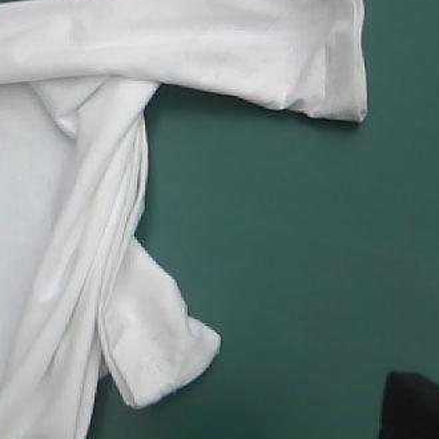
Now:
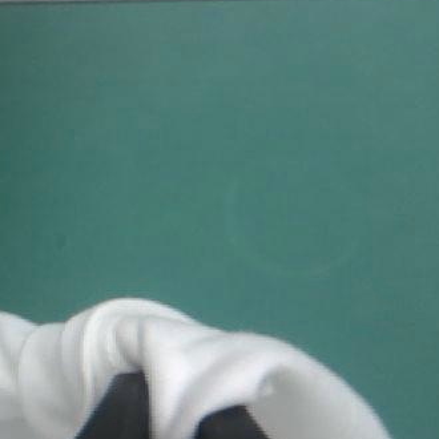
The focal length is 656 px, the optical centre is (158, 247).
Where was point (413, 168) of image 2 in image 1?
out of view
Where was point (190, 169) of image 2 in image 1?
out of view
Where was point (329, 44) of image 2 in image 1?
out of view
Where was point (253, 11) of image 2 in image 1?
out of view
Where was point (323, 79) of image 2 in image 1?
out of view
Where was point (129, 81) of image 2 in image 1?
out of view
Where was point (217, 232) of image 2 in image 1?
out of view
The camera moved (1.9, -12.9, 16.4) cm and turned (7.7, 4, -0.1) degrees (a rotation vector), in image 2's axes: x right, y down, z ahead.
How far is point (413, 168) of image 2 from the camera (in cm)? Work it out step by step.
In image 1: out of view, so can't triangulate
Depth ≈ 31.1 cm
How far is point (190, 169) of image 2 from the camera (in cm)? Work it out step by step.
In image 1: out of view, so can't triangulate
Depth ≈ 31.1 cm
